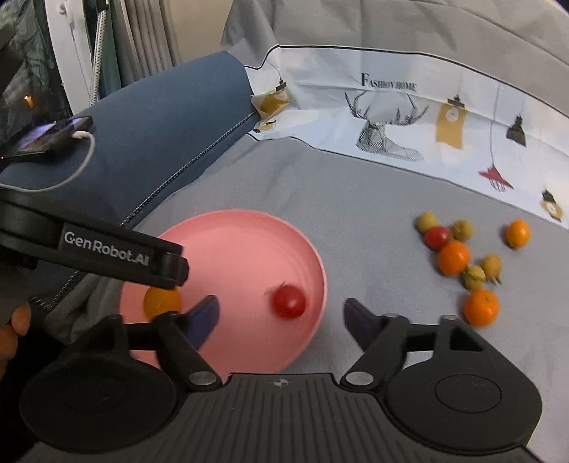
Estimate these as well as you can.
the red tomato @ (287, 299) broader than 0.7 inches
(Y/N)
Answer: Y
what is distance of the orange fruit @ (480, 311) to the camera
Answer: Its depth is about 7.6 inches.
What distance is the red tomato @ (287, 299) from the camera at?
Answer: Looks like 8.7 inches.
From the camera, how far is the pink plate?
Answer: Roughly 10.9 inches.
